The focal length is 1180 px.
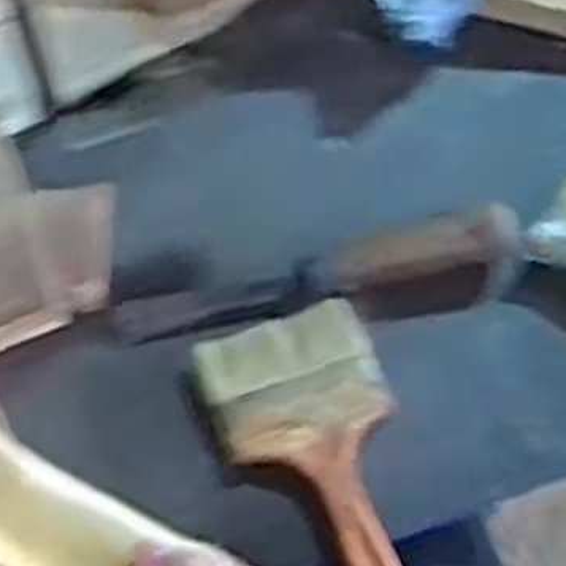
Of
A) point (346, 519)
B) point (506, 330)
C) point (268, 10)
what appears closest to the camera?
point (346, 519)

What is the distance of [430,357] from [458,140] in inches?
6.49

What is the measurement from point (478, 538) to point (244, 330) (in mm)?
169

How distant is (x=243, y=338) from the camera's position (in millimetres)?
647

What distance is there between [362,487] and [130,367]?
145 mm

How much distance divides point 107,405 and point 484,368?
20.9 cm

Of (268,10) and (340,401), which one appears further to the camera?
(268,10)

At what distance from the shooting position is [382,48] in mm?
774

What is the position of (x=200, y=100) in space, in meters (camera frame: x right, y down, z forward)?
(-0.052, -0.114, 0.765)

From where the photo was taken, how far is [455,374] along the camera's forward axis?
64.7 centimetres

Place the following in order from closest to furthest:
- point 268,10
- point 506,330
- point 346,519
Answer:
point 346,519 → point 506,330 → point 268,10

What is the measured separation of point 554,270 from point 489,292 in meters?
0.04

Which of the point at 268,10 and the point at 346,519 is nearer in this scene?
the point at 346,519

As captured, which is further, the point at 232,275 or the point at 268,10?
the point at 268,10

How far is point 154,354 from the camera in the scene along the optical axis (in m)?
0.65

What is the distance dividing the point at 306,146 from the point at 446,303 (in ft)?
0.51

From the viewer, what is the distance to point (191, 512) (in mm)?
604

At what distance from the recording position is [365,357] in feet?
2.11

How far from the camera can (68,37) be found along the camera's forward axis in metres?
0.73

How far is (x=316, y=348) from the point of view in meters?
0.65

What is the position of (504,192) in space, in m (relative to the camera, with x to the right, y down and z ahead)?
(0.133, -0.053, 0.723)

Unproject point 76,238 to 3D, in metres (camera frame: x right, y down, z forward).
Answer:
(-0.120, -0.025, 0.690)

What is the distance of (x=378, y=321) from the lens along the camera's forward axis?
2.158ft
